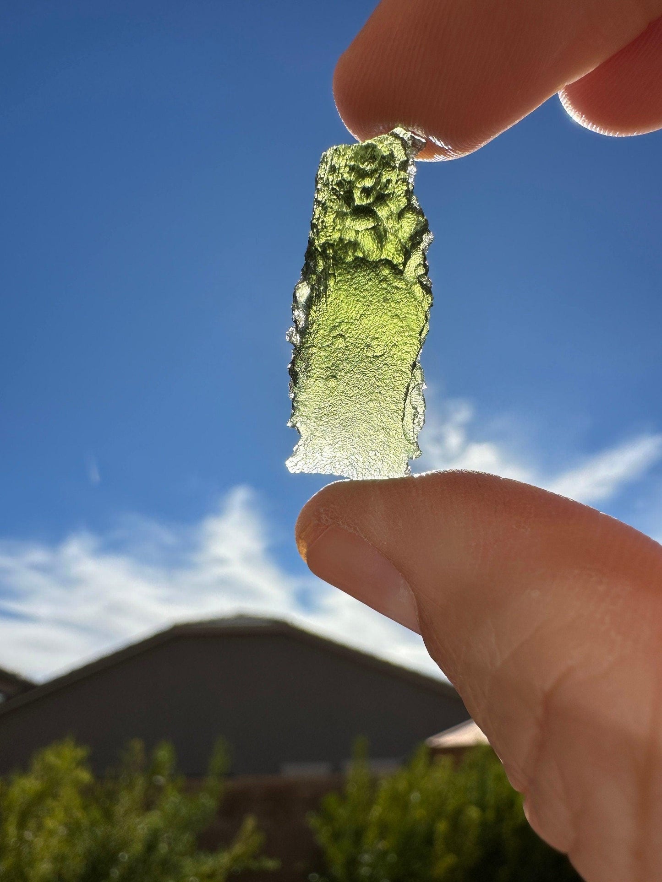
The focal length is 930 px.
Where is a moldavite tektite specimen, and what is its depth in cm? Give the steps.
Pixel: (361, 314)
Edges: (350, 475), (374, 139)
Size in the image = √((374 − 350)² + (475 − 139)²) = 337 px
Real size ≈ 3.3 cm
Distance = focal length × real size / size in the image = 930 × 3.3 / 337 = 9.1 cm
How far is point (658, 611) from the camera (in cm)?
6.9
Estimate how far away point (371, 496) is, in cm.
7.9
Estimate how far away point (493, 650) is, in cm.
7.2
